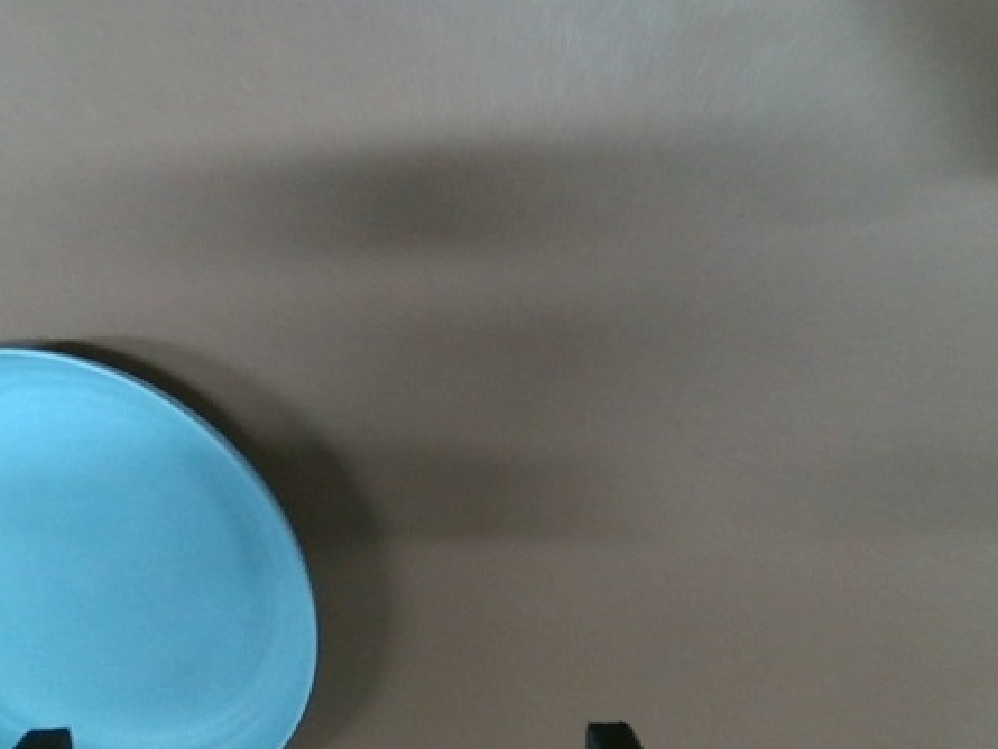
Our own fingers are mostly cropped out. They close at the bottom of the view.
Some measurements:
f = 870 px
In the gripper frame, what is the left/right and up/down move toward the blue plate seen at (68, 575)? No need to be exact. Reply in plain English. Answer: In gripper coordinates, pointing the fingers straight at the blue plate seen at (68, 575) calls for a shift of 5 in left and 1 in down.
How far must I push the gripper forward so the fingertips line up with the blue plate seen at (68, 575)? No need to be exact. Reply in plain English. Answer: About 7 in along the axis.
